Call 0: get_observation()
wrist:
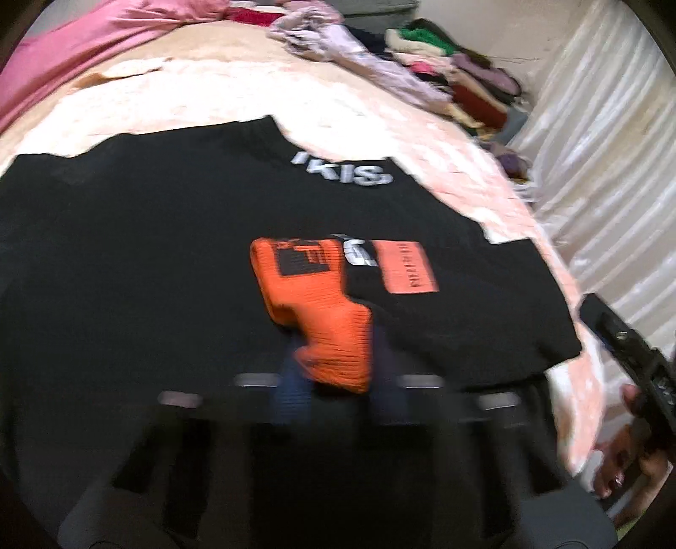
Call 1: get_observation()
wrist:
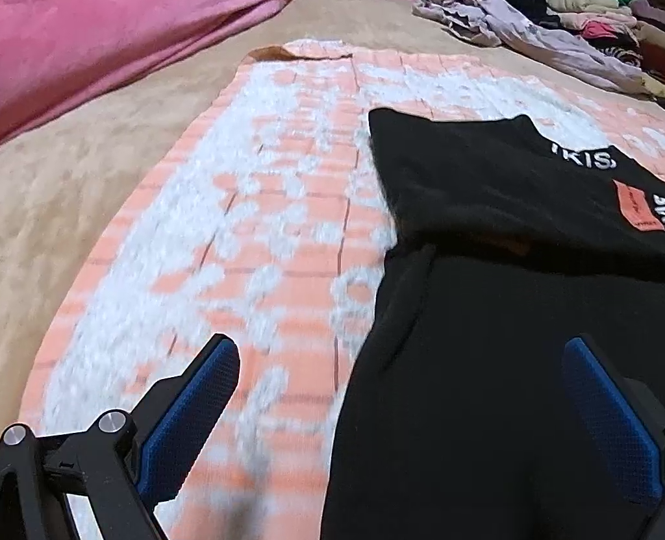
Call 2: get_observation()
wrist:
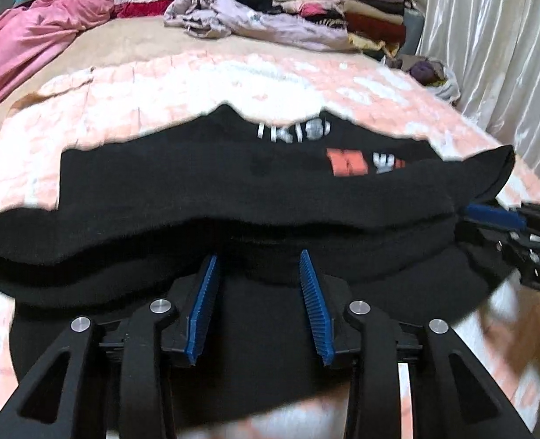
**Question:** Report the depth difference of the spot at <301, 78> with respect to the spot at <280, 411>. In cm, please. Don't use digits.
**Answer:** thirty-three centimetres

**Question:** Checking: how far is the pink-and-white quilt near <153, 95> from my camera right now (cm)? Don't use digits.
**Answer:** thirty-two centimetres

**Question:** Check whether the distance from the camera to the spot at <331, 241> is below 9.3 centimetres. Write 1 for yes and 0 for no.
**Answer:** 0

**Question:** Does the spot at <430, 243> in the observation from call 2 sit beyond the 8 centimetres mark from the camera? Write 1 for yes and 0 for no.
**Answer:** 1

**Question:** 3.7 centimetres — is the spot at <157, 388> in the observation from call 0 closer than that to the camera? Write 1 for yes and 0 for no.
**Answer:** 0

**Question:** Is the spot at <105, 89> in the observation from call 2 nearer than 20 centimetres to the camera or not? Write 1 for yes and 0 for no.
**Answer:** 0

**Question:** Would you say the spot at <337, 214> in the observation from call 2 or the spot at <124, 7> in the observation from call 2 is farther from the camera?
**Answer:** the spot at <124, 7> in the observation from call 2

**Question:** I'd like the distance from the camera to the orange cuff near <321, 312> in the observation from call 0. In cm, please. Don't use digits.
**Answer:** eleven centimetres

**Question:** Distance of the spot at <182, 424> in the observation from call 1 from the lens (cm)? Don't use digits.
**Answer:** eight centimetres

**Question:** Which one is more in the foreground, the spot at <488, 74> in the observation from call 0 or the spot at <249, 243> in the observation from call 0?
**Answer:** the spot at <249, 243> in the observation from call 0

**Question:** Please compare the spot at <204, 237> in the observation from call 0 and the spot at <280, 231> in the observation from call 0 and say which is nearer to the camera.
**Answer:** the spot at <204, 237> in the observation from call 0

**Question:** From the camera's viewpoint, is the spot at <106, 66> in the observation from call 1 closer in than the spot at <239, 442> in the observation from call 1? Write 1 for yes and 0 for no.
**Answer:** 0

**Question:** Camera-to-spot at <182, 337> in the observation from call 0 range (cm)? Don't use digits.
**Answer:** nine centimetres

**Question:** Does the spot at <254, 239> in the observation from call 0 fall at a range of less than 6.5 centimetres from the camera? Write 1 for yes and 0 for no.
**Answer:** 0

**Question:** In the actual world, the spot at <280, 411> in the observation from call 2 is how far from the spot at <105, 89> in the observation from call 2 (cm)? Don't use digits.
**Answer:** forty-four centimetres

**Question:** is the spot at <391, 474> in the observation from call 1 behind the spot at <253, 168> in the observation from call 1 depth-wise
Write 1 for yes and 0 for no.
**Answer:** 0

